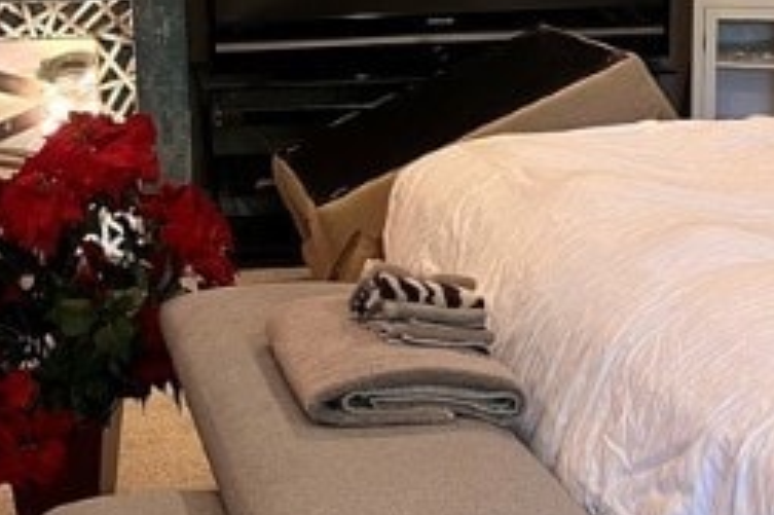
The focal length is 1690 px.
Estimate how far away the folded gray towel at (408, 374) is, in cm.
212.5
